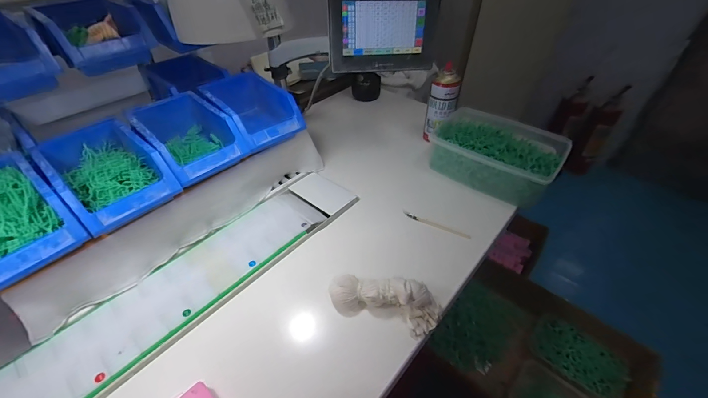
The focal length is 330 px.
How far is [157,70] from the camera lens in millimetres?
710

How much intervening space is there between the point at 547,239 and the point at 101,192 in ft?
5.234

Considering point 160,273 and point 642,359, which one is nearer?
point 160,273

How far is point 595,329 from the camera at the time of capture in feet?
2.170

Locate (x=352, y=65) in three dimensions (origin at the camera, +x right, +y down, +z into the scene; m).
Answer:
(-0.002, -0.252, 0.617)

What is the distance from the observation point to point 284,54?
0.797 metres

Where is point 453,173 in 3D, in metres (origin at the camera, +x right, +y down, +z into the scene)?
(0.212, -0.053, 0.696)

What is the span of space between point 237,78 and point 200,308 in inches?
17.90

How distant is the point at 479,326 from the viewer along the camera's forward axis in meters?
0.707

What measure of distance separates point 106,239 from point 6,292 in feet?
0.370

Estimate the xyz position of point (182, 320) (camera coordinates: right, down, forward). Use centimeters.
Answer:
(-24.5, 17.3, 46.7)

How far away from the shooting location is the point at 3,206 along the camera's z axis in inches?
15.73

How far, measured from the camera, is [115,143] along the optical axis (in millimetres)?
543

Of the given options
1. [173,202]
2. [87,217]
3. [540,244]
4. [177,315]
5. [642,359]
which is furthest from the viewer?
[540,244]

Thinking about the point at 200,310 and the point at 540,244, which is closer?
the point at 200,310

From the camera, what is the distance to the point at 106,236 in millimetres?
464

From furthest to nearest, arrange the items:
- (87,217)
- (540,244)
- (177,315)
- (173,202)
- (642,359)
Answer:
(540,244) → (642,359) → (173,202) → (177,315) → (87,217)

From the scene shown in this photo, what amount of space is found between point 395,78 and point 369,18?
0.615 meters

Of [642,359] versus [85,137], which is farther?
[642,359]

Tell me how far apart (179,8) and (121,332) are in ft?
1.381

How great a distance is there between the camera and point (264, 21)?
31.8 centimetres

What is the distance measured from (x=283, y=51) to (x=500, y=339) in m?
0.817

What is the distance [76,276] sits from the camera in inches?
17.93
